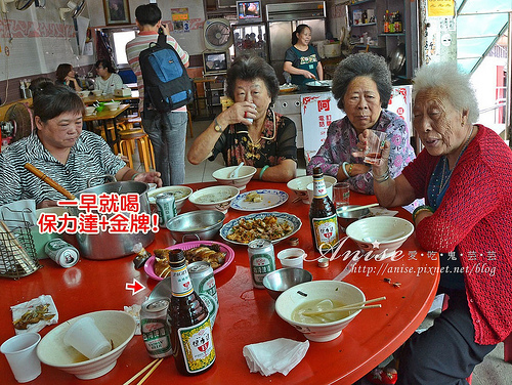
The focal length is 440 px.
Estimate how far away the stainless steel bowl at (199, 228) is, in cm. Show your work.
Edges: (166, 227), (224, 222)
Actual size ≈ 23.6 cm
Size in the image = √((224 - 166)² + (227 - 222)²) = 58 px
Depth = focal length × actual size / size in the image = 440 × 23.6 / 58 = 179.0 cm
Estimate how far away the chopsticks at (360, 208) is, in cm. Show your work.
Edges: (336, 210), (378, 203)
Actual size ≈ 17.1 cm
Size in the image = √((378 - 336)² + (210 - 203)²) = 43 px
Depth = focal length × actual size / size in the image = 440 × 17.1 / 43 = 175.0 cm
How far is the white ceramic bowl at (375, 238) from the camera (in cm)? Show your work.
Edges: (345, 230), (412, 233)
Actual size ≈ 23.9 cm
Size in the image = √((412 - 345)² + (233 - 230)²) = 67 px
Depth = focal length × actual size / size in the image = 440 × 23.9 / 67 = 157.0 cm
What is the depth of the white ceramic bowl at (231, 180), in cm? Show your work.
Edges: (215, 171), (249, 181)
Actual size ≈ 19.0 cm
Size in the image = √((249 - 215)² + (181 - 171)²) = 35 px
Depth = focal length × actual size / size in the image = 440 × 19.0 / 35 = 238.9 cm
